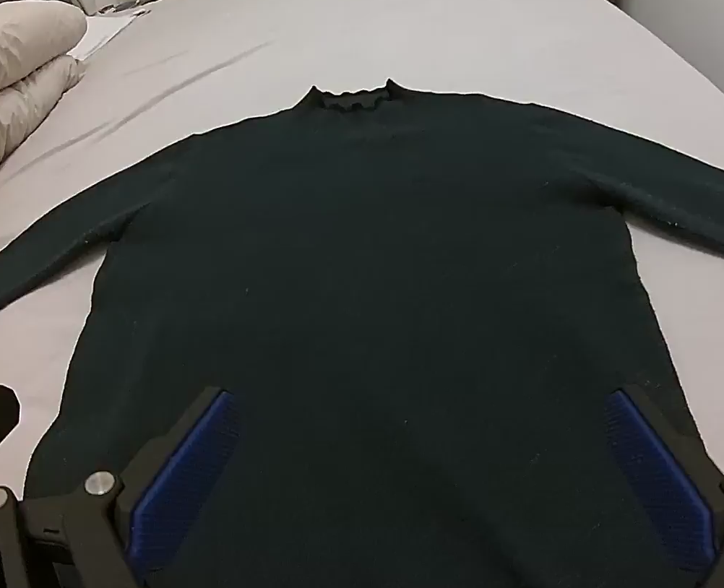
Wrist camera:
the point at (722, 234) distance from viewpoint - 29.3cm.
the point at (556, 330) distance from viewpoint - 27.4cm.
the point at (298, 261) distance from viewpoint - 34.6cm.
